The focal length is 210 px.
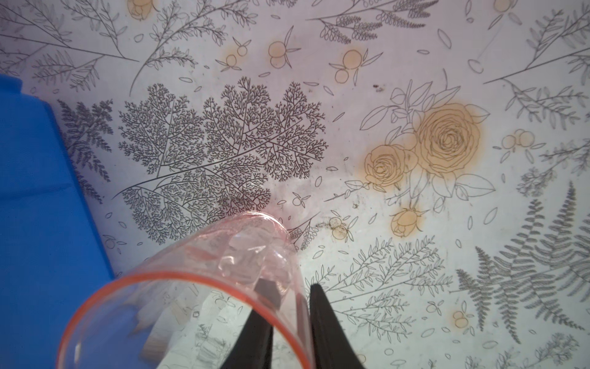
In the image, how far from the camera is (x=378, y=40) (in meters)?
0.128

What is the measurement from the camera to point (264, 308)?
0.076 meters

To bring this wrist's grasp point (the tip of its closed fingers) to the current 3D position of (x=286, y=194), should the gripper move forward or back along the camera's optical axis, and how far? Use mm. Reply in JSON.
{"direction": "forward", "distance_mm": 52}

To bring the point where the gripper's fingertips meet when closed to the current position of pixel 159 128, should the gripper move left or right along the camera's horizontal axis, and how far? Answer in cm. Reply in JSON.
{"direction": "left", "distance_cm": 9.1}

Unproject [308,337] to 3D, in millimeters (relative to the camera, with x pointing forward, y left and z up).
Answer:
(73, -6, -52)

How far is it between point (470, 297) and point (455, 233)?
48 mm

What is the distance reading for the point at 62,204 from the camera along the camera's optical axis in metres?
0.138

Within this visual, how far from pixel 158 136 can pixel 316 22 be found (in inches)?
5.00

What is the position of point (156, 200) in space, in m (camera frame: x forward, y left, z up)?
(0.153, 0.099, -0.014)

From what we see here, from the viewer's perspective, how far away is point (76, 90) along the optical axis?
0.145m

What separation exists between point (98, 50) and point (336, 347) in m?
0.208

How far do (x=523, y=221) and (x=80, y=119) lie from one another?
1.026ft

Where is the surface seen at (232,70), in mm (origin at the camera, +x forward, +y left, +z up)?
(136, 39, 67)

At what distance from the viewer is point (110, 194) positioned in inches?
6.09

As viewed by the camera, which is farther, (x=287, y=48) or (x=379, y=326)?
(x=379, y=326)

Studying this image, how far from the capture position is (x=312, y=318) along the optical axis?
0.240ft

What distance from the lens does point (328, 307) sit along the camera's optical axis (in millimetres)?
78

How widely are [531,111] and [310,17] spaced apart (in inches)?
5.82

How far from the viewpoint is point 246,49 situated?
0.134m

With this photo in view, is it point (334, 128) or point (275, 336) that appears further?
point (275, 336)

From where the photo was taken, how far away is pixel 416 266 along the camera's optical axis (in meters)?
0.148

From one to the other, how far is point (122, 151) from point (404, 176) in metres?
0.198

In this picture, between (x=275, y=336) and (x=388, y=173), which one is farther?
(x=275, y=336)

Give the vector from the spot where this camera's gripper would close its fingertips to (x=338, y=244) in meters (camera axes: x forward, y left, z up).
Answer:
(0.055, -0.035, 0.007)

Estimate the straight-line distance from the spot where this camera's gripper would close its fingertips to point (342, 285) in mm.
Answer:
74
